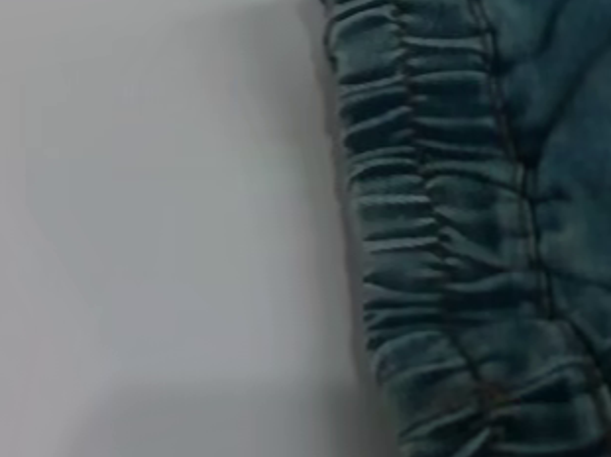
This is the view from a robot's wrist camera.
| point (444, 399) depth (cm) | 29 |
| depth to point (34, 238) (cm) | 32 |
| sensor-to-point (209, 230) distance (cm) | 33 |
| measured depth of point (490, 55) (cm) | 35 |
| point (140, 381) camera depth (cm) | 30 |
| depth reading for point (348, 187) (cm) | 33 |
